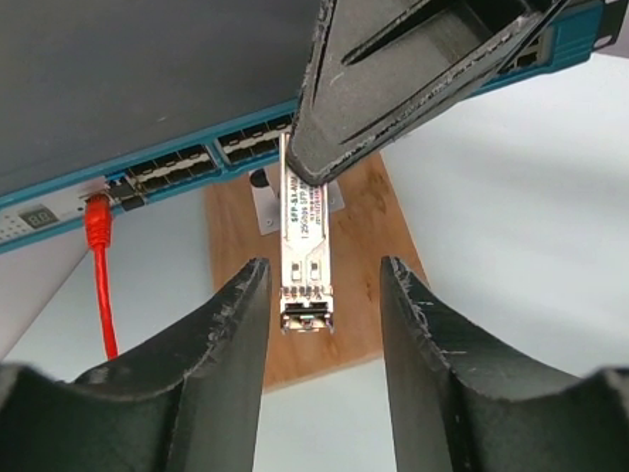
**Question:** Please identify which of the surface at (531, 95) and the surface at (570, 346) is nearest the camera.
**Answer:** The surface at (570, 346)

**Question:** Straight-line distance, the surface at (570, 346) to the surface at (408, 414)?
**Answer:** Around 0.454m

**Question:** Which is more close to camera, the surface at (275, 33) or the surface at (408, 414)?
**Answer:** The surface at (408, 414)

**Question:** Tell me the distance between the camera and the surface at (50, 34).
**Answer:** Around 0.384m

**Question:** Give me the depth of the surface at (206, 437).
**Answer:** Around 0.078m

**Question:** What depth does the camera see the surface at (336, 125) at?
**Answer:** Around 0.158m

